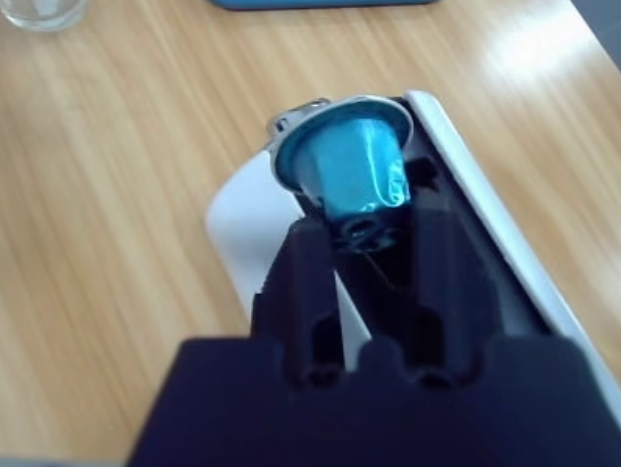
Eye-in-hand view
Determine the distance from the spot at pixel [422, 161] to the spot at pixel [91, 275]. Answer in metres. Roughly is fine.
The distance is about 0.28 m.

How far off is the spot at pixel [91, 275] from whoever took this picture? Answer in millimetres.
I'd say 344 mm.

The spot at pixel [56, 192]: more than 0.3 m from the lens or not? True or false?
true

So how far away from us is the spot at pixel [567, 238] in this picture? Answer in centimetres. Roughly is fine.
It's about 38 cm away.

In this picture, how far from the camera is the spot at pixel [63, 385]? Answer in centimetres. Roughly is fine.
Looks like 32 cm.

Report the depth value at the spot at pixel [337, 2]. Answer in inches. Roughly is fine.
Estimated at 16 in.

